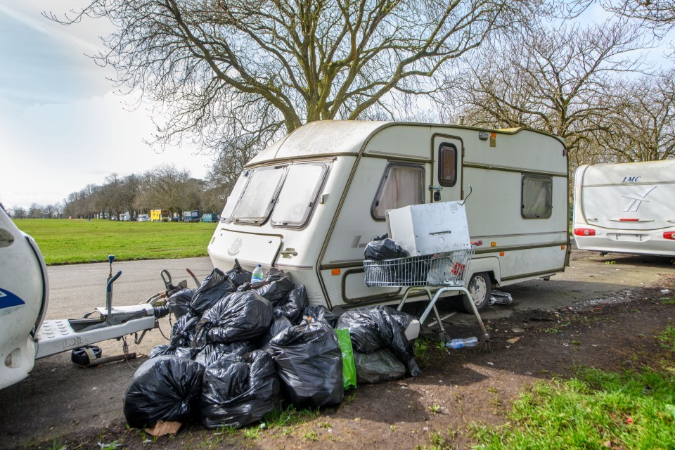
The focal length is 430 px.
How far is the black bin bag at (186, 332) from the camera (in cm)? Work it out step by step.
Opposite edges: (188, 312), (176, 347)
Real size ≈ 33.9 cm
Size in the image = √((188 − 176)² + (347 − 312)²) = 37 px
Depth = focal length × real size ÷ size in the image = 430 × 33.9 ÷ 37 = 394.0 cm
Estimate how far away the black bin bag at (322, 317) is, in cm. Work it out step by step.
Opposite edges: (304, 309), (338, 319)
Real size ≈ 34.1 cm
Size in the image = √((338 − 304)² + (319 − 309)²) = 35 px
Depth = focal length × real size ÷ size in the image = 430 × 34.1 ÷ 35 = 418.9 cm
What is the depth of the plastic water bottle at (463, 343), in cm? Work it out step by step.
Opposite edges: (445, 345), (478, 341)
Real size ≈ 35.0 cm
Size in the image = √((478 − 445)² + (345 − 341)²) = 33 px
Depth = focal length × real size ÷ size in the image = 430 × 35.0 ÷ 33 = 456.1 cm
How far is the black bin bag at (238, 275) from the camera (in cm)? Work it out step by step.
Opposite edges: (232, 267), (249, 282)
Real size ≈ 24.3 cm
Size in the image = √((249 − 232)² + (282 − 267)²) = 23 px
Depth = focal length × real size ÷ size in the image = 430 × 24.3 ÷ 23 = 454.3 cm
